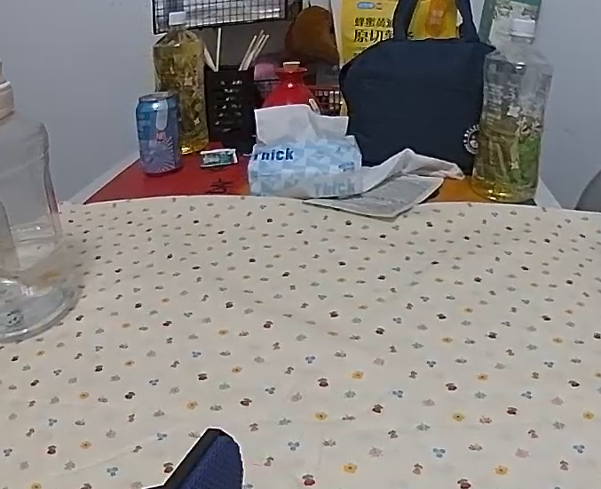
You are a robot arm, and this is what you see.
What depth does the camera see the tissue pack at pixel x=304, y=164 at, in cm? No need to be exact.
Approx. 65 cm
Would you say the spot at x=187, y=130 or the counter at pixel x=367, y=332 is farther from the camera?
The spot at x=187, y=130
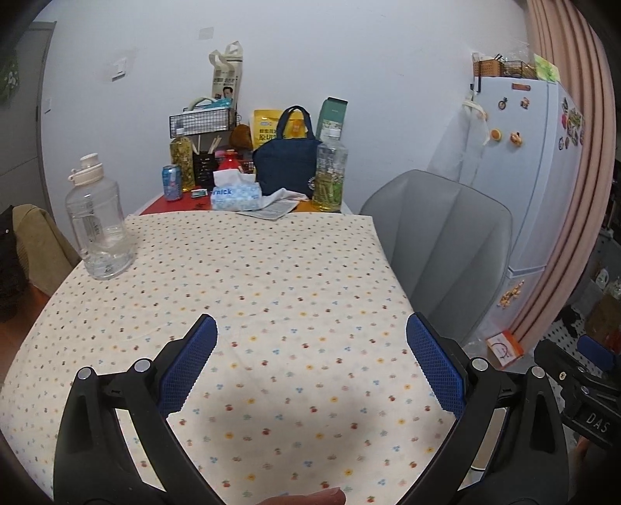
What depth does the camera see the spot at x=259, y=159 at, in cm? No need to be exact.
Approx. 69 cm
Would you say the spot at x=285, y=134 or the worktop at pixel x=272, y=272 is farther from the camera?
The spot at x=285, y=134
